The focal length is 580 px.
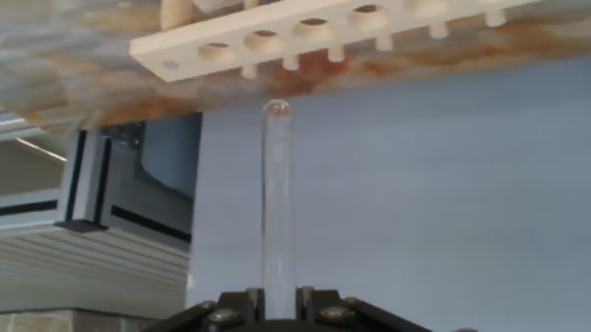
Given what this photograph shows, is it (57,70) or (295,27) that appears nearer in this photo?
(295,27)

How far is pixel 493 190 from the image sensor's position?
61.8cm

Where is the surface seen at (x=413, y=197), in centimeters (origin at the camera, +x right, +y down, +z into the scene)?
(13.0, 3.4, 64.6)

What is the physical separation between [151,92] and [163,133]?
303 mm

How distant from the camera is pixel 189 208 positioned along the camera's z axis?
2.959ft

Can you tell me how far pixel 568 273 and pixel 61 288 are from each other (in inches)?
41.22

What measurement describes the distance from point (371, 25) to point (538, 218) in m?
0.385

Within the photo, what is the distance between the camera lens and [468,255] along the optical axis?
0.608 m

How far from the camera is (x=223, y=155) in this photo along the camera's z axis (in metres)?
0.743

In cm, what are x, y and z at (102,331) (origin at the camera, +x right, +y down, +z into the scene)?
(-55.2, 47.3, 169.7)

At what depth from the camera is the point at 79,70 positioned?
1.687 ft

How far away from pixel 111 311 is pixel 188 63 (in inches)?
59.31

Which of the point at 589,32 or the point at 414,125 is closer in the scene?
the point at 589,32

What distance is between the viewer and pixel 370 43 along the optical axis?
463 millimetres

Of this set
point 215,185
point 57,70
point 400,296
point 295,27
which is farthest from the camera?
point 215,185

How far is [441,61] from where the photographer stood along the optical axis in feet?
1.600

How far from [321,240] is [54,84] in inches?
12.82

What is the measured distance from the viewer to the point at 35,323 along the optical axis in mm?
1649

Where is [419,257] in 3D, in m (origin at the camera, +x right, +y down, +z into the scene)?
(0.132, 0.097, 0.625)

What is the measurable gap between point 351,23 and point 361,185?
1.293ft

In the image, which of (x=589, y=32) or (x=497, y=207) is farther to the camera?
(x=497, y=207)

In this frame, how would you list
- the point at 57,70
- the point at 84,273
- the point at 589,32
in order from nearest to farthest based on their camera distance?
the point at 589,32 → the point at 57,70 → the point at 84,273

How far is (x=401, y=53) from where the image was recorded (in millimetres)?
478
